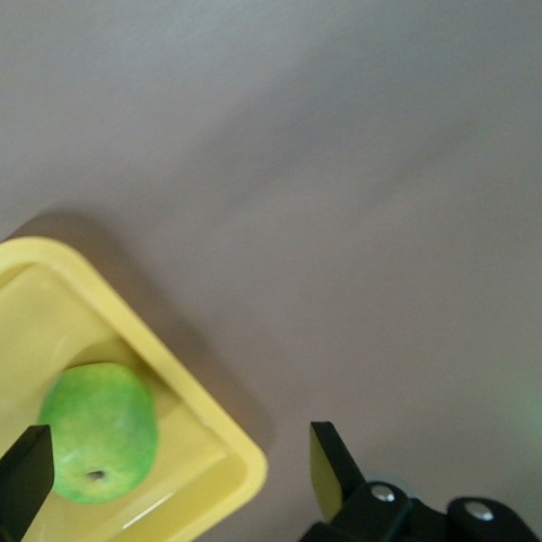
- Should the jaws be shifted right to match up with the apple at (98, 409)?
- No
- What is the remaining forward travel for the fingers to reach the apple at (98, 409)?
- 8.6 cm
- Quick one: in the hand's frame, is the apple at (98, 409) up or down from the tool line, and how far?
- Down 2.9 cm
